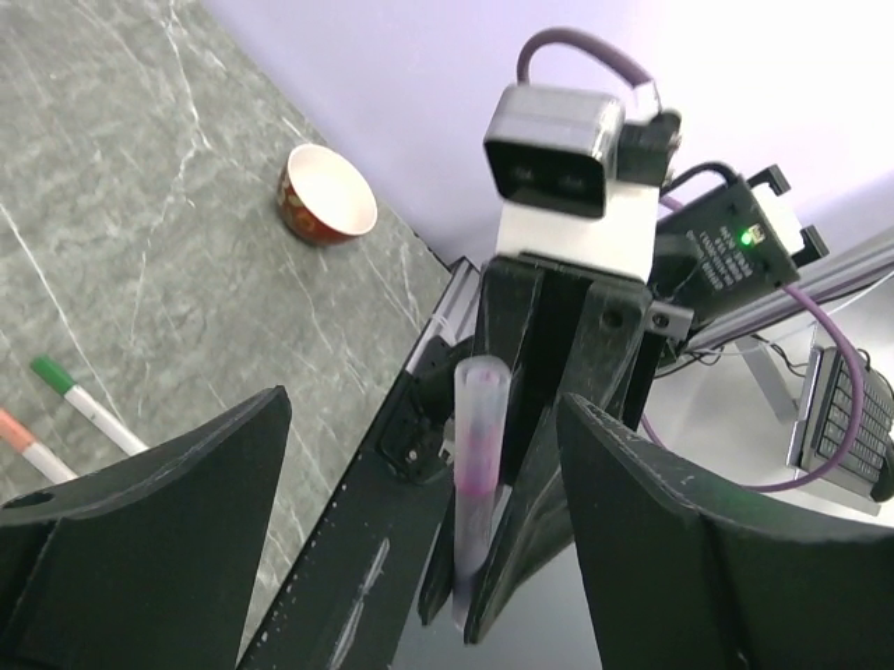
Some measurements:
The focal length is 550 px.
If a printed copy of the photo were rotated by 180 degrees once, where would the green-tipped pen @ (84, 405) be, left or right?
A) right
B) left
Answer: A)
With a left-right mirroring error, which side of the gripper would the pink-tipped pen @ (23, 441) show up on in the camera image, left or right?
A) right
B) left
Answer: A)
